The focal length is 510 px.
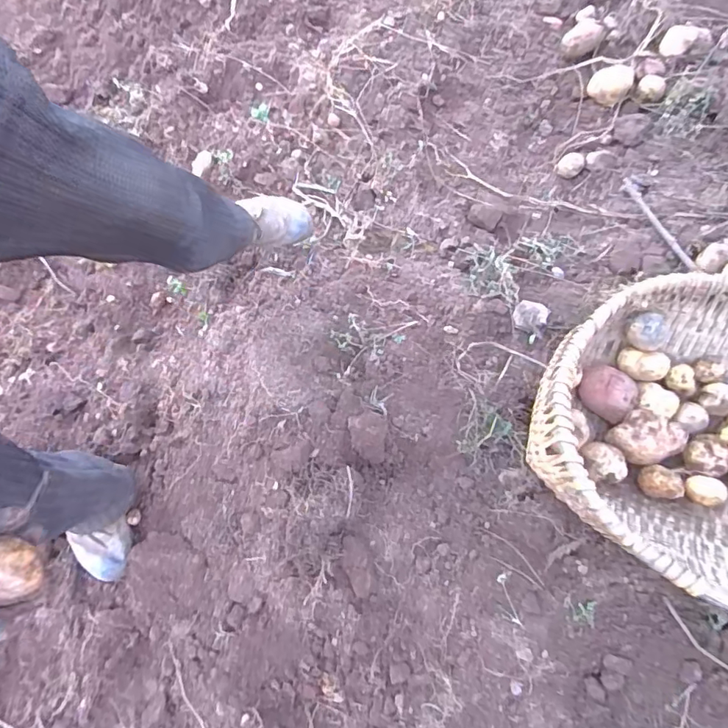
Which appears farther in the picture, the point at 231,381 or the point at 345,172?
the point at 345,172

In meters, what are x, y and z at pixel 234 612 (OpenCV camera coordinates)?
(-0.200, 0.384, 0.787)

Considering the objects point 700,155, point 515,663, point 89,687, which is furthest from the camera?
point 700,155

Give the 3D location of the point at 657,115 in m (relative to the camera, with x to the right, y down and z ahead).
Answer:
(0.630, -0.534, 1.097)

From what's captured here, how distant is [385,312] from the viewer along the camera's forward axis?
102.1 centimetres

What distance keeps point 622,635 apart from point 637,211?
2.389 feet

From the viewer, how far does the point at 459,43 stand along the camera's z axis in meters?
1.286

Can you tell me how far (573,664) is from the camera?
69.1 centimetres

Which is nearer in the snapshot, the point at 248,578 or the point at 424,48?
the point at 248,578

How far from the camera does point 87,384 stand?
1047 mm

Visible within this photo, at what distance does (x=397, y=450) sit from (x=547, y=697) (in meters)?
0.404

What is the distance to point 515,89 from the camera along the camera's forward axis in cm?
120.6

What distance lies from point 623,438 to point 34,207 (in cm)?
78.1

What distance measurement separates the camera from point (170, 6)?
5.767ft

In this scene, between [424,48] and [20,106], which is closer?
[20,106]

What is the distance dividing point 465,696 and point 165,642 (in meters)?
0.480

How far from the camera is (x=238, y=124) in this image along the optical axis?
1.297 metres

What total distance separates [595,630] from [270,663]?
46.0 centimetres

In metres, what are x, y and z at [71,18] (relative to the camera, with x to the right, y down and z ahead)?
(-1.179, -1.392, 2.057)

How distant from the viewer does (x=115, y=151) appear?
0.514 meters

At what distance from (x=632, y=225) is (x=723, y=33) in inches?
22.19

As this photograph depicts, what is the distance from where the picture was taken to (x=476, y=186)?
1111 mm

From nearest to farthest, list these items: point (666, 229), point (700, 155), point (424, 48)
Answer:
1. point (666, 229)
2. point (700, 155)
3. point (424, 48)
